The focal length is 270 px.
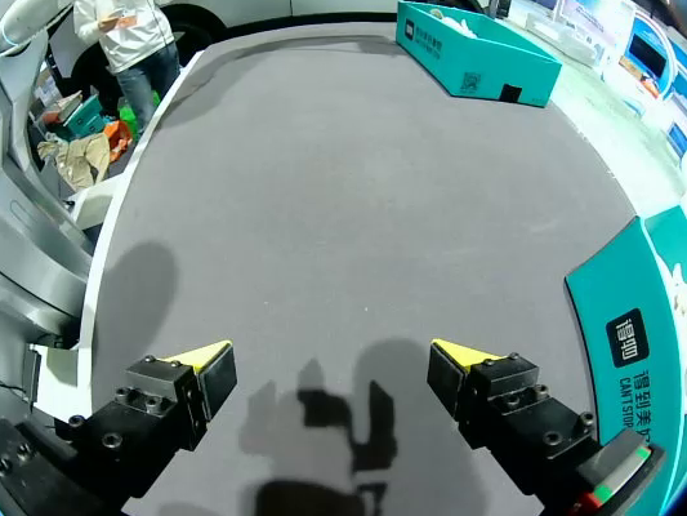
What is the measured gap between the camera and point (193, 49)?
1.576 meters

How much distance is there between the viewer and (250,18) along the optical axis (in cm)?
160.4

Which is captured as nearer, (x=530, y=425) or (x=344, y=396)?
(x=530, y=425)

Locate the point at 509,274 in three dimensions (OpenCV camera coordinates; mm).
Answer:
(191, 20, 272)

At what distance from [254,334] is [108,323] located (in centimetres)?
21.1

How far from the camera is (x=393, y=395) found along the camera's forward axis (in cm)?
22.0

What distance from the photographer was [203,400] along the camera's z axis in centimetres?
8.0

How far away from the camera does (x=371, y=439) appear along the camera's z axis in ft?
0.662

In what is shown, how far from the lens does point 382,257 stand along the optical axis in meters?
0.285

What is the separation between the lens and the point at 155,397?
2.40 inches

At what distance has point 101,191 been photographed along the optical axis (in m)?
0.654

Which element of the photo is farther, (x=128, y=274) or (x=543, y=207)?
(x=543, y=207)

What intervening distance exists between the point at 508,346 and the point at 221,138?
1.628 ft

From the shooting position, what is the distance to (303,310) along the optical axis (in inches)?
10.22

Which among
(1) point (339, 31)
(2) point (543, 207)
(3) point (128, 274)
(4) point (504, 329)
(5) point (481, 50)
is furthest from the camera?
(1) point (339, 31)

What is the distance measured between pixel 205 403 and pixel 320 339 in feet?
0.553

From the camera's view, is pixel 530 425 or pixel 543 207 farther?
pixel 543 207

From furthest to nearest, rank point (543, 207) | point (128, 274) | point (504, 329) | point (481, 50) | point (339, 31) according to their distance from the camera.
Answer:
point (339, 31), point (481, 50), point (543, 207), point (128, 274), point (504, 329)

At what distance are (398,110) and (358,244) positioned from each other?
27.9 centimetres

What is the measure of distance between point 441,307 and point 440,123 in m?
0.315

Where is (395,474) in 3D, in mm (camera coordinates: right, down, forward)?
(48, 193, 184)

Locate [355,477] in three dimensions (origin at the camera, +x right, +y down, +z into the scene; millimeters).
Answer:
(13, 195, 184)

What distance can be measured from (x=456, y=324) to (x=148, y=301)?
342 millimetres
